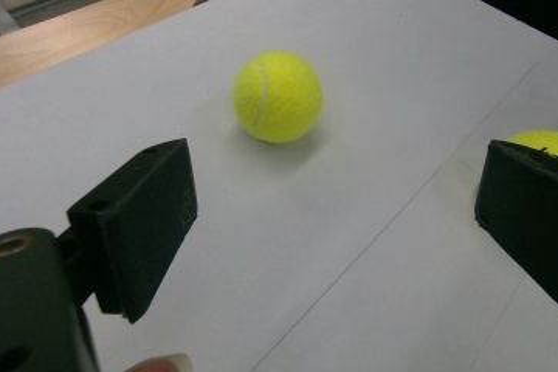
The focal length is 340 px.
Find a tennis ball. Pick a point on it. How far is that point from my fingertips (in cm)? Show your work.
Where the fingertips would meet: pixel (329, 171), depth: about 10.8 cm
Tennis ball: pixel (276, 92), depth: about 22.2 cm
Forward = object depth - fingertip depth = 22.2 - 10.8 = 11.4 cm
Right of the fingertips: about -3.0 cm
Down from the fingertips: about -5.7 cm
Total distance = sqrt(forward^2 + right^2 + down^2) = sqrt(11.4^2 + (-3.0)^2 + (-5.7)^2) = 13.1 cm
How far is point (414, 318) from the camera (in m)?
0.21
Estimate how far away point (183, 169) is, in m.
0.09
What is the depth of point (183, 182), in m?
0.09
